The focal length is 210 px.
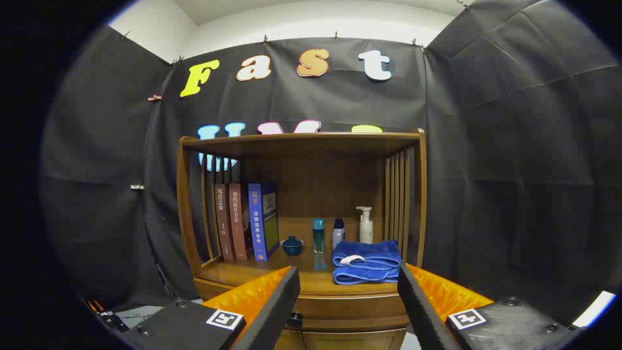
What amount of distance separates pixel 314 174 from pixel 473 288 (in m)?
0.943

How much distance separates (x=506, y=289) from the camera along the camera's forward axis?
1.410ft

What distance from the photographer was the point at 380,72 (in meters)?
1.031

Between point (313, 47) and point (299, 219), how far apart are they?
3.720ft

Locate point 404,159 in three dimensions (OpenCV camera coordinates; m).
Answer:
(0.239, -0.047, 0.507)

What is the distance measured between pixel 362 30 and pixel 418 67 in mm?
496

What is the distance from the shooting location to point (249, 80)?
1.117 m

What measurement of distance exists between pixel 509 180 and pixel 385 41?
1169mm

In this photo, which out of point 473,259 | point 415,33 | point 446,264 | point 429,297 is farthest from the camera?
point 415,33

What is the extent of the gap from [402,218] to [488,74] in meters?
0.842

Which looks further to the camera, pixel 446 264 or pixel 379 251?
pixel 446 264

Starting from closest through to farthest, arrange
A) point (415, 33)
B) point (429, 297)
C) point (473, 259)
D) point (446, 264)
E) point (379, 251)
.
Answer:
point (429, 297), point (379, 251), point (473, 259), point (446, 264), point (415, 33)

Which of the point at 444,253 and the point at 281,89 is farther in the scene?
the point at 281,89

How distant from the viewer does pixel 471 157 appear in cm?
76.2

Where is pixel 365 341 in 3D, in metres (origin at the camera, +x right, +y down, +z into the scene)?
(0.112, 0.487, 0.364)

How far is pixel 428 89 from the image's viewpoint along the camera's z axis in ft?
3.202

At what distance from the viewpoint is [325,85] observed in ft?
3.497

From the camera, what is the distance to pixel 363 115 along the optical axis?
103.3cm

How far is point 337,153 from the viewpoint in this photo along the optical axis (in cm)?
62.5

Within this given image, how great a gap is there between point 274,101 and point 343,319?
1.135 metres

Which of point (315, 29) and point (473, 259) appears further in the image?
point (315, 29)

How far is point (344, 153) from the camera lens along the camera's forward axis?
2.094 feet

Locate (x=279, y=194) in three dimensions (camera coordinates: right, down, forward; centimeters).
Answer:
(-11.5, 7.8, 76.1)
